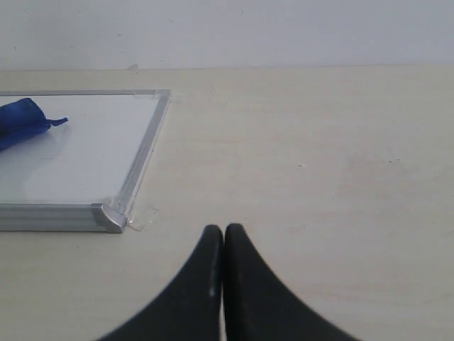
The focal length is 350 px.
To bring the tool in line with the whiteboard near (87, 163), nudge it left.
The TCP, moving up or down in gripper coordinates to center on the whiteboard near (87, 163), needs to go 8 cm down.
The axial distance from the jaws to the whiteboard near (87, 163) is 29 cm.
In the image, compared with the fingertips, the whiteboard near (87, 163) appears higher.
